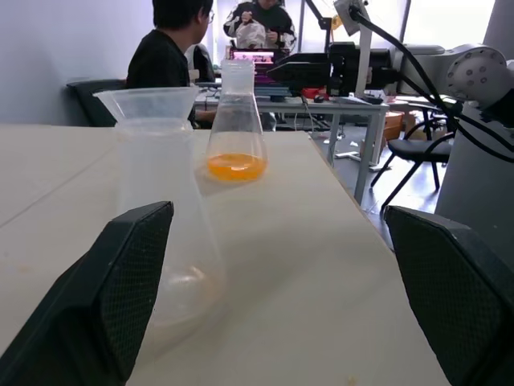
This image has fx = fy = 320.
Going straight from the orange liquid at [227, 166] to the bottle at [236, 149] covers 31 mm.
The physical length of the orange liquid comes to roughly 81 mm.
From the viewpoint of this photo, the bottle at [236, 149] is 412 mm away.
